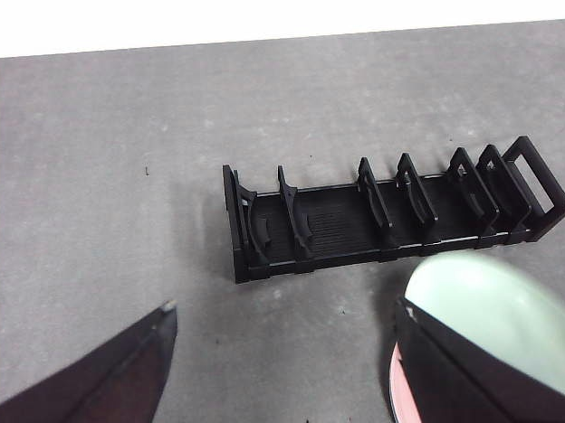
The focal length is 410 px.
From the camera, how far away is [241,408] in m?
0.41

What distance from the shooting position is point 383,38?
786 millimetres

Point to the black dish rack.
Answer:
(388, 209)

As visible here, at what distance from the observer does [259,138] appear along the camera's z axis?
62.0 cm

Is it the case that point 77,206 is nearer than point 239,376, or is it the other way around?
point 239,376

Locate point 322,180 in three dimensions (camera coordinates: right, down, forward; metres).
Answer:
(0.057, -0.044, 0.582)

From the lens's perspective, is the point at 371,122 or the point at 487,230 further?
the point at 371,122

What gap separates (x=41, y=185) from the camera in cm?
54.6

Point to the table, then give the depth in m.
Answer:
(109,177), 0.560 m

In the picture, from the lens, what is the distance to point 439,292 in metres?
0.48

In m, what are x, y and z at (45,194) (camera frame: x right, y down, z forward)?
(-0.306, -0.022, 0.538)

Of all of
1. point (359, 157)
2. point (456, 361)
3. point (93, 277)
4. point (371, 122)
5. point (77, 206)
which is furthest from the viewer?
point (371, 122)

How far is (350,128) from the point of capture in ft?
2.11

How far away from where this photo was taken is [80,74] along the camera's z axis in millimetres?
672

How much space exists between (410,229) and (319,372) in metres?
0.21

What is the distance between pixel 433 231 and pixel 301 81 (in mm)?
349

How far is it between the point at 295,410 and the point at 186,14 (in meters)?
0.62

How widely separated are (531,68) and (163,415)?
819 mm

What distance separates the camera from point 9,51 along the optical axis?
68.3 centimetres
